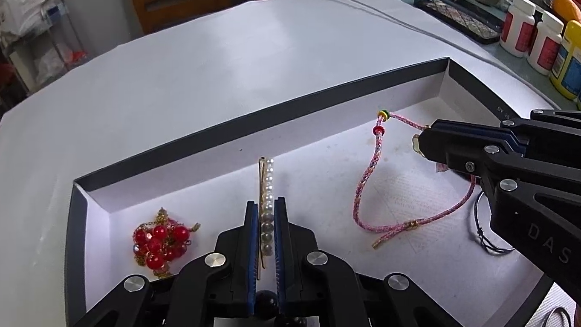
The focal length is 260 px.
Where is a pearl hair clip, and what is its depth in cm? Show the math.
Pixel: (268, 186)
Opposite edges: (266, 157), (266, 256)
Apparent size = 256 - 157 = 99 px
Physical size ~ 5.4 cm
Depth = focal length * physical size / apparent size = 260 * 5.4 / 99 = 14.2 cm
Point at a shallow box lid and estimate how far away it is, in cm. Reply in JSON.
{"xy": [267, 114], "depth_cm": 15.2}
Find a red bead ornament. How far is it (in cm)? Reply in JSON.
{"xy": [159, 242], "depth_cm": 11.8}
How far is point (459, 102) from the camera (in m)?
0.175
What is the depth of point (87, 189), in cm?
13.6
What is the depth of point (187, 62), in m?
0.289
